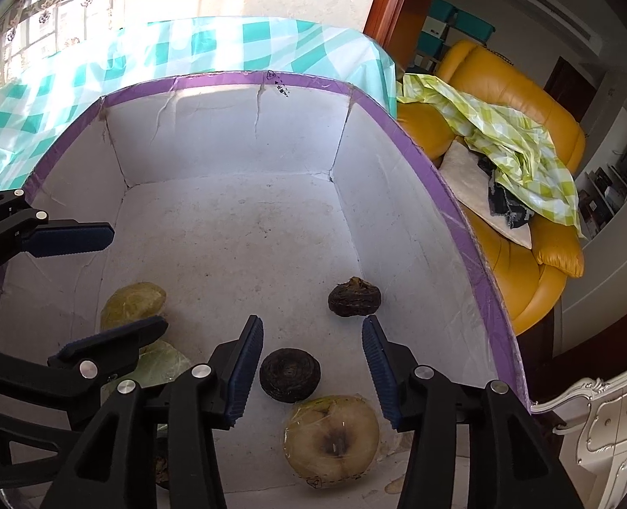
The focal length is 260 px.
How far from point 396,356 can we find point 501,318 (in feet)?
0.200

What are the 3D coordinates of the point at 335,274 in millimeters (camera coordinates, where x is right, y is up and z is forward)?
(19, -18, 227)

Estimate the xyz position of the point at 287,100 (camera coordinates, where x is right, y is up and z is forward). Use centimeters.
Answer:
(-2.4, 14.7, 21.7)

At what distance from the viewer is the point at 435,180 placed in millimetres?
145

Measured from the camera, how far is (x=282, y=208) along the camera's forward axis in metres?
0.256

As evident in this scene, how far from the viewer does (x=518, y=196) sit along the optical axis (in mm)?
649

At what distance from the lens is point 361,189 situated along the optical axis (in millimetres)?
230

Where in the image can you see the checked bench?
(99, 63)

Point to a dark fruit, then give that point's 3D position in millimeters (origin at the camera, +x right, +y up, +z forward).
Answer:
(289, 375), at (-15, -74, 148)

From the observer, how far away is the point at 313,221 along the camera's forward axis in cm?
25.4

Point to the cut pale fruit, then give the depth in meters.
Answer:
(331, 440), 0.122 meters

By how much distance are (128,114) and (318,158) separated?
206mm

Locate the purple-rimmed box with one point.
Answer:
(470, 240)

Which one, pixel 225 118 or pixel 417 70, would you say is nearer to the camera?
pixel 225 118

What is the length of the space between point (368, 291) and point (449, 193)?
9.5 cm

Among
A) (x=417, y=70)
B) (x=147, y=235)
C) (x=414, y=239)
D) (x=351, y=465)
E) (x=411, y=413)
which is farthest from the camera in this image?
(x=417, y=70)

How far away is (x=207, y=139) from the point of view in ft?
0.748

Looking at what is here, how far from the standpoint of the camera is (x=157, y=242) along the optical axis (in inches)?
8.15

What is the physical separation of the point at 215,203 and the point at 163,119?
10.4 cm

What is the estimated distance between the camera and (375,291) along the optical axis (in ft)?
0.642

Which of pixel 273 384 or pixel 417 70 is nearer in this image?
pixel 273 384
